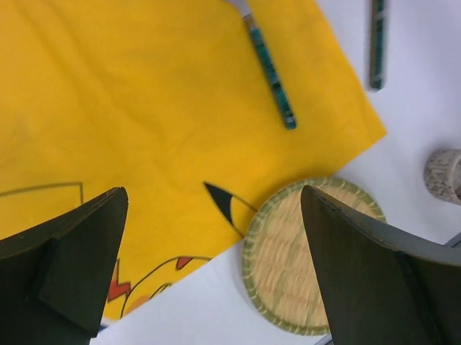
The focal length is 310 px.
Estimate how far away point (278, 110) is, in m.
0.346
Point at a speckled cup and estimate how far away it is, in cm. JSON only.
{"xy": [442, 174], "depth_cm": 35.6}
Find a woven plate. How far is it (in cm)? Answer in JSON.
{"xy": [278, 271], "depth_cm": 34.6}
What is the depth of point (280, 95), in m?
0.340
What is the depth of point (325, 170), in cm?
36.0
